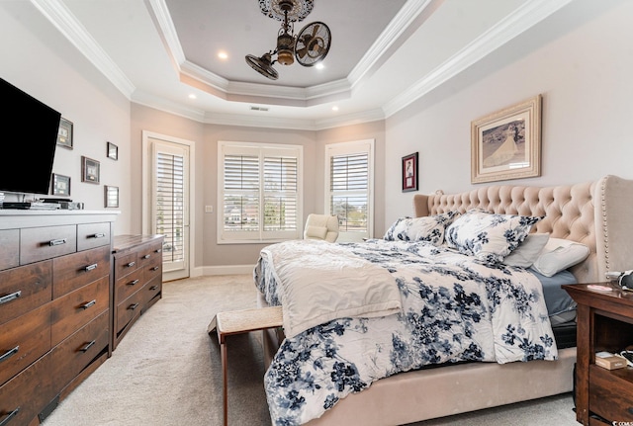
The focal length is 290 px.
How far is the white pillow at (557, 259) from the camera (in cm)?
186.3
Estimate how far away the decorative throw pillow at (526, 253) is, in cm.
194.2
